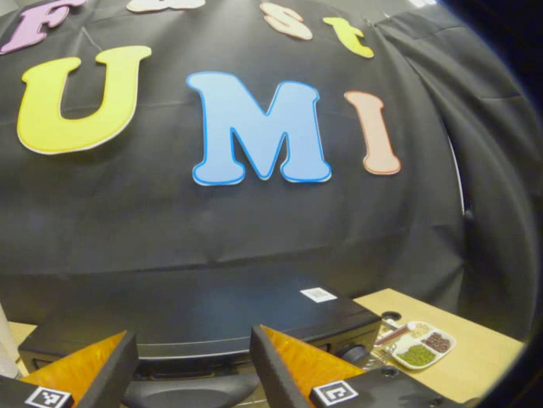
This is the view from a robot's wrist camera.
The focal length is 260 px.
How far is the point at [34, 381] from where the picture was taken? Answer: 4 cm.
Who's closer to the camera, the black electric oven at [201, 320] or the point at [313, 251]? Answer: The black electric oven at [201, 320].
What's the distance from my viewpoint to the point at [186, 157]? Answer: 49 cm.
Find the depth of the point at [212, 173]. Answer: 51 cm.
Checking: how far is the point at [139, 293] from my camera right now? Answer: 26 cm.
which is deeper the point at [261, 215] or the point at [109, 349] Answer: The point at [261, 215].
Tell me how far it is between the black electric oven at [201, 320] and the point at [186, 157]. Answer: 38 cm.
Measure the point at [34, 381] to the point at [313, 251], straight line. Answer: 61 cm.
